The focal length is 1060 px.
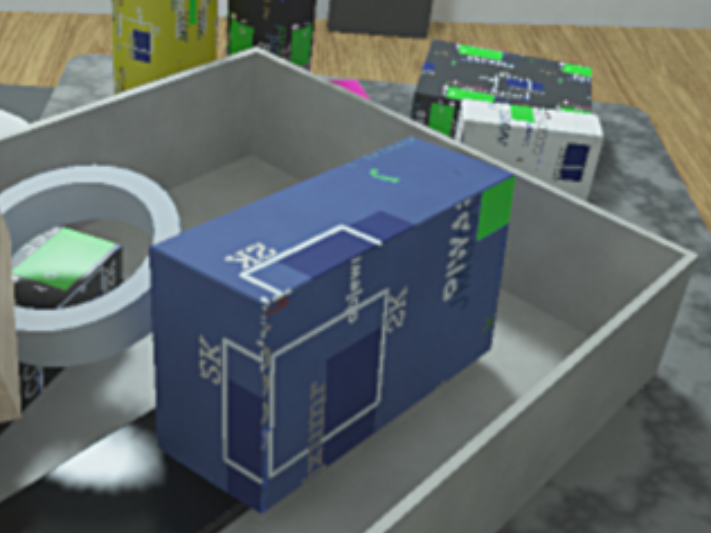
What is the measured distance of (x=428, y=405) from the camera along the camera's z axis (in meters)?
0.512

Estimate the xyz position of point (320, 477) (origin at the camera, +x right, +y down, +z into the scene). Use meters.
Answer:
(-0.015, 0.093, 0.466)

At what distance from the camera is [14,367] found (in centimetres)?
41.0

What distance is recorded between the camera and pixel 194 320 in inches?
16.09

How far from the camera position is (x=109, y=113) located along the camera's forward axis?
22.95 inches

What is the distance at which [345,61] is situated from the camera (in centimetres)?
278.5

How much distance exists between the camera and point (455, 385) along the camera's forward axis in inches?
20.73

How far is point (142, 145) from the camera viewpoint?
0.614m

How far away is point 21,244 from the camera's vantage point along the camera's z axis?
0.493 m

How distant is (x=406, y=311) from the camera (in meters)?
0.459

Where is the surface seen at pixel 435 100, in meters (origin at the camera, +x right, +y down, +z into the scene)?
(0.053, -0.111, 0.706)
